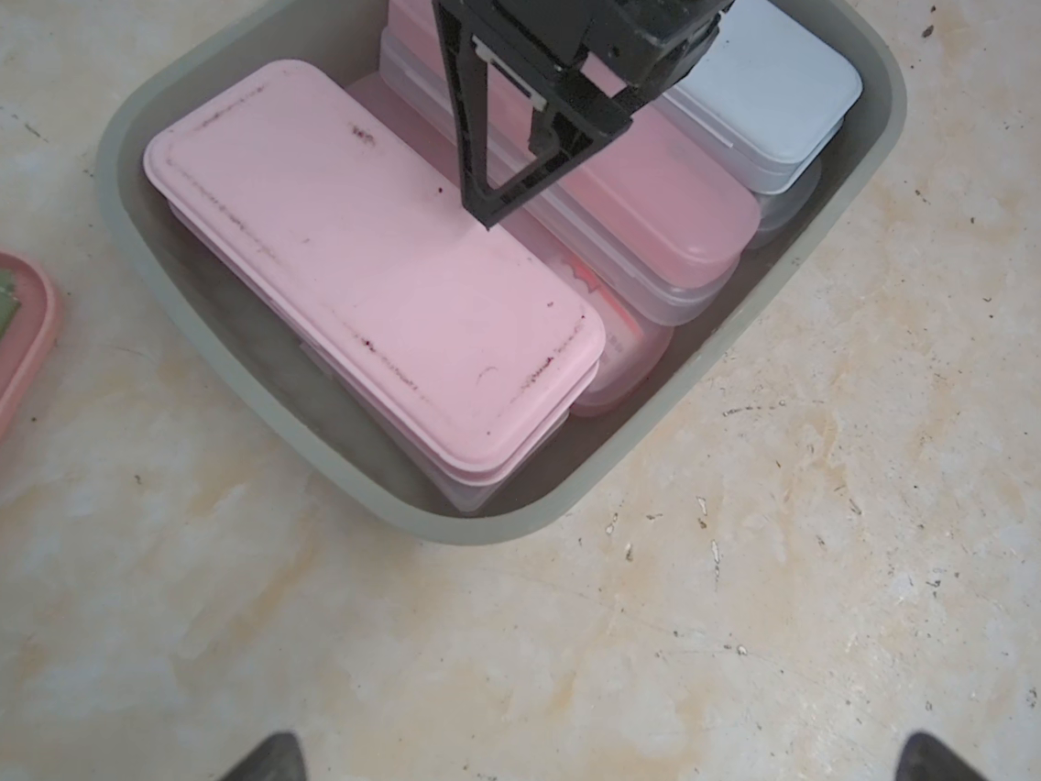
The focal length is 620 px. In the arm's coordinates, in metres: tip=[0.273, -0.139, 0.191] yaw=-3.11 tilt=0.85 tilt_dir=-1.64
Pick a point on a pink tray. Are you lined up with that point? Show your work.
Pink tray: pixel (38, 307)
Where the gripper would land if lowered straight down: (536, 687)
Error right in the picture: about -0.233 m
Error up in the picture: about 0.153 m
Picture right, in the arm's axes = (cos(yaw), sin(yaw)) = (cos(-3.11), sin(-3.11)) = (-1.000, -0.032)
Picture up, in the arm's axes = (-sin(yaw), cos(yaw)) = (0.032, -1.000)
Move = error right * picture right + error up * picture up = -0.233 * (-1.000, -0.032) + 0.153 * (0.032, -1.000) = (0.238, -0.146) m
Goal = tip + move = (0.273, -0.139) + (0.238, -0.146) = (0.511, -0.285) m
Distance to move = sqrt(0.238^2 + (-0.146)^2) = 0.279 m
Lined up (within 0.02 m)? 0.279 >= 0.02, so no
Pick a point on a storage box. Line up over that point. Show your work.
Storage box: pixel (470, 524)
Where the gripper would land if lowered straight down: (536, 687)
Error right in the picture: about -0.026 m
Error up in the picture: about 0.054 m
Picture right, in the arm's axes = (cos(yaw), sin(yaw)) = (cos(-3.11), sin(-3.11)) = (-1.000, -0.032)
Picture up, in the arm's axes = (-sin(yaw), cos(yaw)) = (0.032, -1.000)
Move = error right * picture right + error up * picture up = -0.026 * (-1.000, -0.032) + 0.054 * (0.032, -1.000) = (0.028, -0.053) m
Goal = tip + move = (0.273, -0.139) + (0.028, -0.053) = (0.301, -0.192) m
Distance to move = sqrt(0.028^2 + (-0.053)^2) = 0.060 m
Lined up to begin with (within 0.02 m)? 0.060 >= 0.02, so no
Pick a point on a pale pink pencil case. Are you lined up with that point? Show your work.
Pale pink pencil case: pixel (367, 269)
Where the gripper would land if lowered straight down: (536, 687)
Error right in the picture: about -0.074 m
Error up in the picture: about 0.151 m
Picture right, in the arm's axes = (cos(yaw), sin(yaw)) = (cos(-3.11), sin(-3.11)) = (-1.000, -0.032)
Picture up, in the arm's axes = (-sin(yaw), cos(yaw)) = (0.032, -1.000)
Move = error right * picture right + error up * picture up = -0.074 * (-1.000, -0.032) + 0.151 * (0.032, -1.000) = (0.079, -0.149) m
Goal = tip + move = (0.273, -0.139) + (0.079, -0.149) = (0.352, -0.288) m
Distance to move = sqrt(0.079^2 + (-0.149)^2) = 0.169 m
Lined up (within 0.02 m)? 0.169 >= 0.02, so no
